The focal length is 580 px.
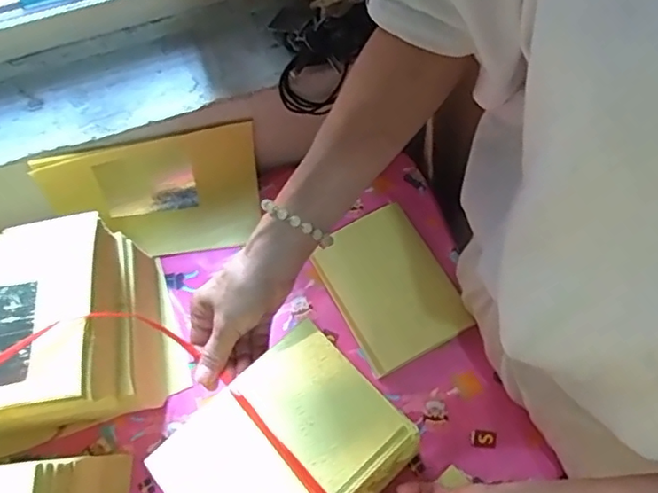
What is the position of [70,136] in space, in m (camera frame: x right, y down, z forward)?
(-0.258, -0.110, 0.575)

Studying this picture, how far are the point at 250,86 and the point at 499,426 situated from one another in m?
0.415

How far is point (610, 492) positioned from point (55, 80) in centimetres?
62.6

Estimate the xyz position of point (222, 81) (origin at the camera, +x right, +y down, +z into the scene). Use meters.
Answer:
(-0.109, -0.168, 0.585)

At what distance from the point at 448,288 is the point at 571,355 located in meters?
0.288

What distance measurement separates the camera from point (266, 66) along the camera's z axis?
59.4 cm

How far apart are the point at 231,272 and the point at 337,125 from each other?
13.8 cm

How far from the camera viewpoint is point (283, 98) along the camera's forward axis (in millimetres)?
598

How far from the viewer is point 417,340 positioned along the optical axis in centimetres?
58.4

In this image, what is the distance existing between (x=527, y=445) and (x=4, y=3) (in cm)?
76.5

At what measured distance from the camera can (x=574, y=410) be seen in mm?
418

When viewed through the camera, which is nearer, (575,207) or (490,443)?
(575,207)

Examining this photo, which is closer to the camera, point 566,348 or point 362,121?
point 566,348

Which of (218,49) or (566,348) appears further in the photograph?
(218,49)

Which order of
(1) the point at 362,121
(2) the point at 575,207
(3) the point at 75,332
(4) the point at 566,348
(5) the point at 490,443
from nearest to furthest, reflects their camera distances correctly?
(2) the point at 575,207 → (4) the point at 566,348 → (1) the point at 362,121 → (3) the point at 75,332 → (5) the point at 490,443

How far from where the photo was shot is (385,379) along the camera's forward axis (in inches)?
22.79

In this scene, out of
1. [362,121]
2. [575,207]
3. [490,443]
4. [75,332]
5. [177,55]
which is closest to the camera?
[575,207]

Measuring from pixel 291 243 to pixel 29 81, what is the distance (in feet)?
1.233

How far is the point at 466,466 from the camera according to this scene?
53.8 centimetres

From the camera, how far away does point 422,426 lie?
55.9 centimetres

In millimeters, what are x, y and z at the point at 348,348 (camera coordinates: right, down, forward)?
(20, 105, 593)

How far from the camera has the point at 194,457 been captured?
16.83 inches

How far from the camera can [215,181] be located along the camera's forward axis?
0.655 m
